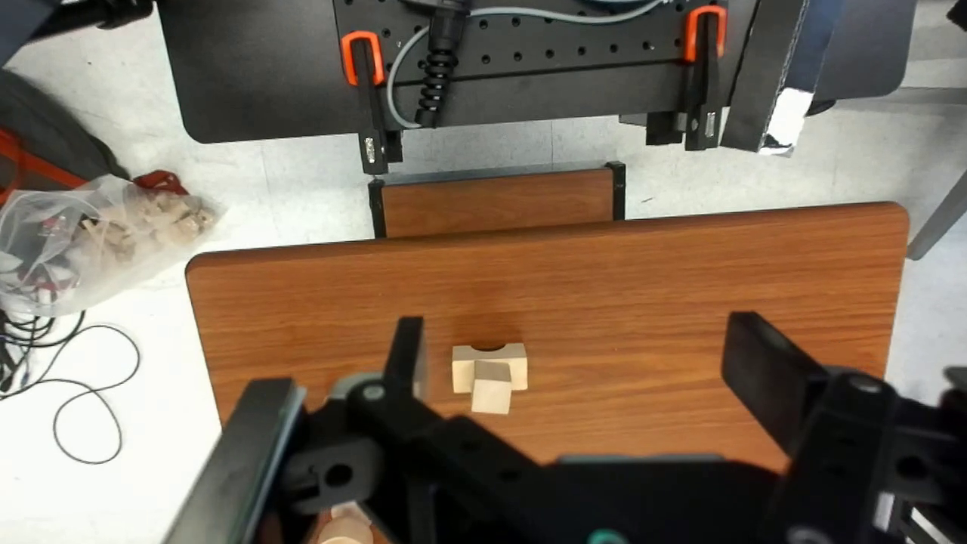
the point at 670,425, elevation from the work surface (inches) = 0
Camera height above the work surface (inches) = 17
